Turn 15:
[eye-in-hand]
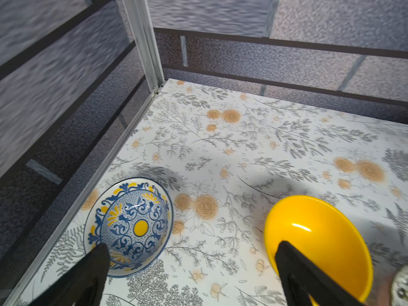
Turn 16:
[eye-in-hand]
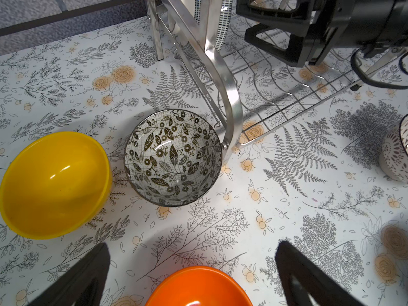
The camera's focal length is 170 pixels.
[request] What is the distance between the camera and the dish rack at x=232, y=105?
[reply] Approximately 0.15 m.
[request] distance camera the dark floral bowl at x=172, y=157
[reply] 0.25 m, roughly.
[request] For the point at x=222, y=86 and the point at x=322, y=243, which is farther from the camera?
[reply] The point at x=322, y=243 is the farther one.
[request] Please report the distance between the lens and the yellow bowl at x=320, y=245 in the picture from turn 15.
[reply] Its depth is about 0.25 m.
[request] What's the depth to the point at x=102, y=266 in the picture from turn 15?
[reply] I'd say 0.09 m.
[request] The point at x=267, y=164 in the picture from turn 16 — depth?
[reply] 0.28 m or so.
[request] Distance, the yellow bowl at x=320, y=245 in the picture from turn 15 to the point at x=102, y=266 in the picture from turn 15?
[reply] roughly 0.27 m
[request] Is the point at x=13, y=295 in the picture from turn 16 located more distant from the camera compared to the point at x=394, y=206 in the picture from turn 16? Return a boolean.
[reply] False
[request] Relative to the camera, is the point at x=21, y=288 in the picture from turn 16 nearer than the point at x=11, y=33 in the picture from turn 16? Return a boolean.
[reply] True
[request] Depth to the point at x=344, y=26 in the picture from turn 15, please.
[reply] The camera is 0.30 m from the point at x=344, y=26 in the picture from turn 15.
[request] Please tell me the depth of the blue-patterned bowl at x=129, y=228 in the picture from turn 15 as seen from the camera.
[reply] Approximately 0.27 m.
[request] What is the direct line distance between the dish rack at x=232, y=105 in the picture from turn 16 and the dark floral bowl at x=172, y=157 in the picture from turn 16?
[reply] It's about 0.13 m.
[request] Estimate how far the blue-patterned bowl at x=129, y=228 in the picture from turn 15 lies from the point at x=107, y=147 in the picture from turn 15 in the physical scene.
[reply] About 0.20 m, straight-line.
